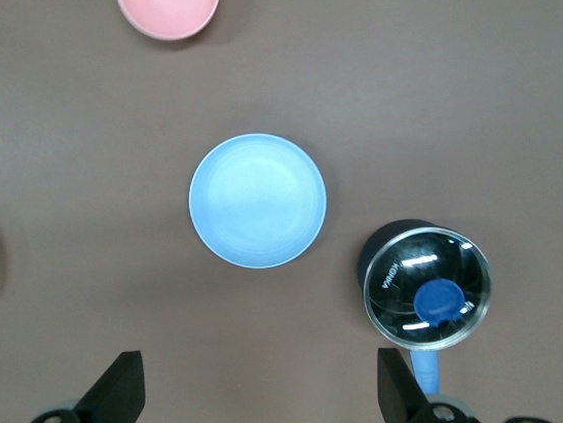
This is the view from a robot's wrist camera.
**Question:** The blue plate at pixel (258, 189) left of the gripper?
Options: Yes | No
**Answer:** Yes

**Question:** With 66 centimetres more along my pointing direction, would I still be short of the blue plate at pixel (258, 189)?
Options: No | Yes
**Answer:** No

